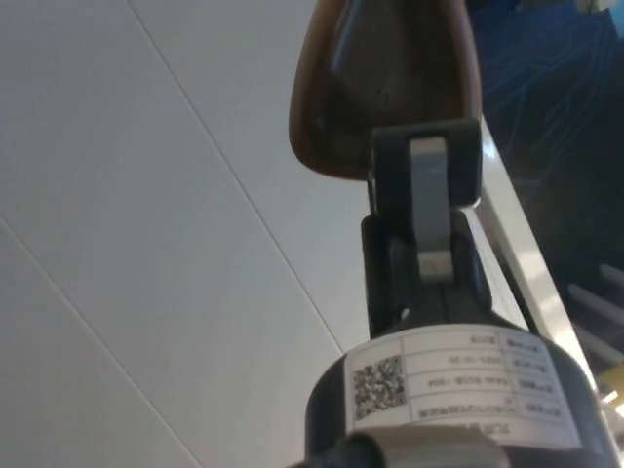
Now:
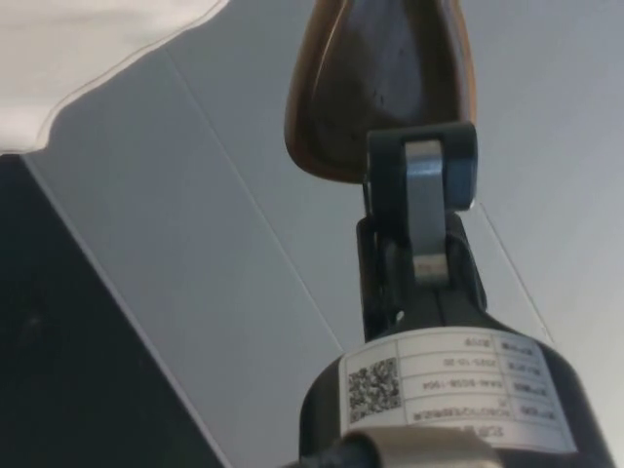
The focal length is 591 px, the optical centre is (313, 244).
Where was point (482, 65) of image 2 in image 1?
[240, 75]
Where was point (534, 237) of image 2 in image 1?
[303, 234]
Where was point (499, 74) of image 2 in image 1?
[257, 83]
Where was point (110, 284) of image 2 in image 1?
out of view
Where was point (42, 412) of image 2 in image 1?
out of view
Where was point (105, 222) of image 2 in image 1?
out of view
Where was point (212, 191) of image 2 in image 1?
out of view
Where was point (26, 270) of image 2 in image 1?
out of view
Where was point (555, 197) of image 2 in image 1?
[316, 196]
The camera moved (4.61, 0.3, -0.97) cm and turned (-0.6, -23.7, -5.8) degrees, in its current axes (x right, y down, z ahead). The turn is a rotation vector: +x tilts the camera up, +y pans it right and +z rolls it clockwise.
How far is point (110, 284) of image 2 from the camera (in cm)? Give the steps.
Same point in image 1: out of view, so can't triangulate
Estimated depth: about 130.7 cm
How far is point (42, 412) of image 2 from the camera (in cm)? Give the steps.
Same point in image 1: out of view, so can't triangulate
Estimated depth: about 138.5 cm
